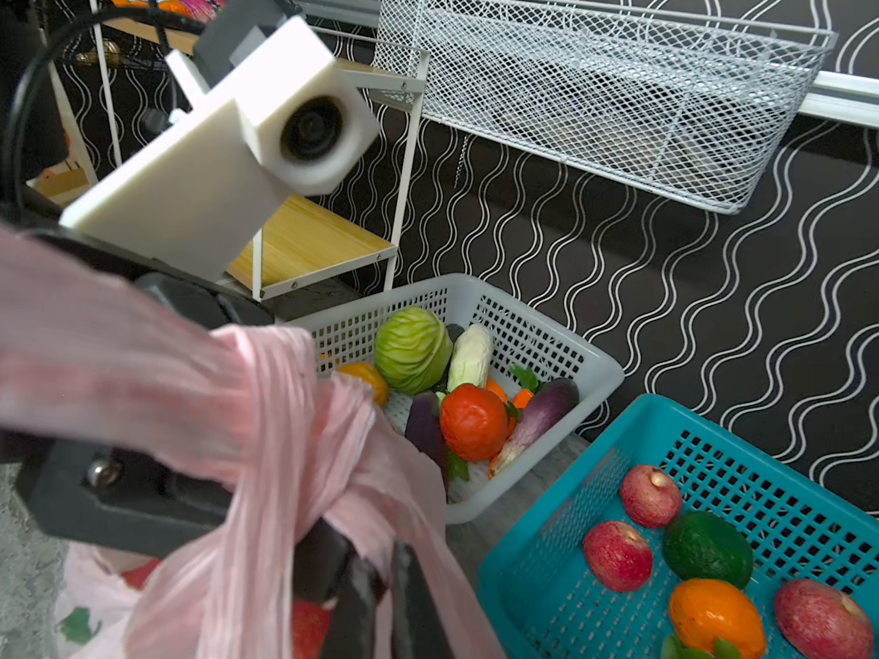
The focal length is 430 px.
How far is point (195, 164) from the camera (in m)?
0.12
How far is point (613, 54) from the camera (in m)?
0.34
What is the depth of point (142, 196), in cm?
11.8
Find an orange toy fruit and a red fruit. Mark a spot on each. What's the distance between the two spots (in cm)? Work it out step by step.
Orange toy fruit: pixel (713, 611), depth ~ 33.5 cm
Red fruit: pixel (824, 624), depth ~ 35.1 cm
Gap in the image plane ~ 10.5 cm
Depth gap = 35.1 - 33.5 = 1.6 cm
Distance = sqrt(gap in the image plane**2 + depth gap**2) = sqrt(10.5**2 + 1.6**2) = 10.6 cm
